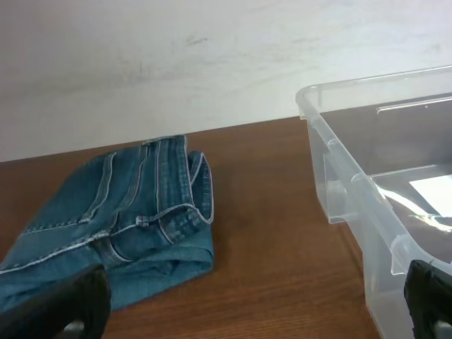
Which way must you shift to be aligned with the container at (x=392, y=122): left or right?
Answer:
Pretty sure it's right.
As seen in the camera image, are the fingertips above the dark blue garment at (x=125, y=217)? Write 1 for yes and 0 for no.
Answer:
0.
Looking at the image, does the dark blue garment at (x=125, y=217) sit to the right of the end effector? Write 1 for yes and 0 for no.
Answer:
0
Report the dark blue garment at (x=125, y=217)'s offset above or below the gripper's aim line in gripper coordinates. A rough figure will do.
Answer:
The gripper should go 11 centimetres down.
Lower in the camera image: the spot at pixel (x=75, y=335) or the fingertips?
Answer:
In the camera image, the spot at pixel (x=75, y=335) appears lower than the fingertips.
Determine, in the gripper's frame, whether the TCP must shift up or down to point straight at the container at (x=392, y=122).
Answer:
It's down in the gripper's frame.
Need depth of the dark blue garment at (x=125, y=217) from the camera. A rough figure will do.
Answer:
I'd say 31 centimetres.
